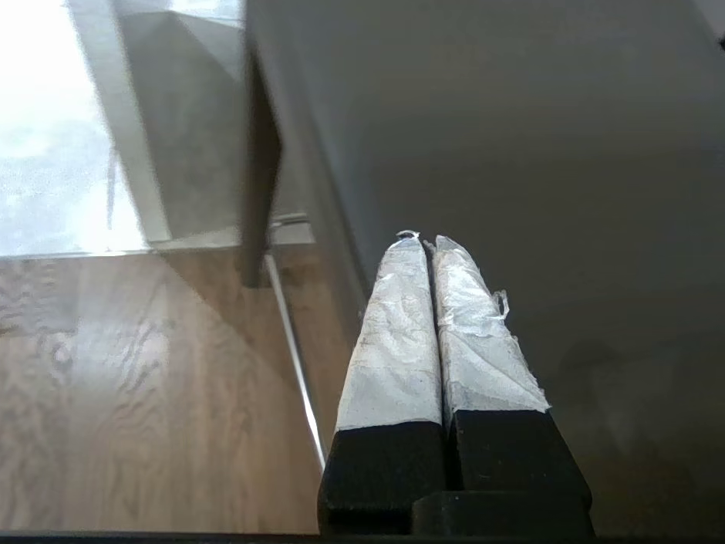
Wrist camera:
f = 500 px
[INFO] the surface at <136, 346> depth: 781 millimeters
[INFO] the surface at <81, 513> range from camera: 676 millimeters
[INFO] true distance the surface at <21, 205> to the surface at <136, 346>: 319 millimeters
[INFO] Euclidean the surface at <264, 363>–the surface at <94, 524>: 314 millimeters
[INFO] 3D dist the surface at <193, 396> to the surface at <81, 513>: 203 millimeters
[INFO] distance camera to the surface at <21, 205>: 850 millimeters
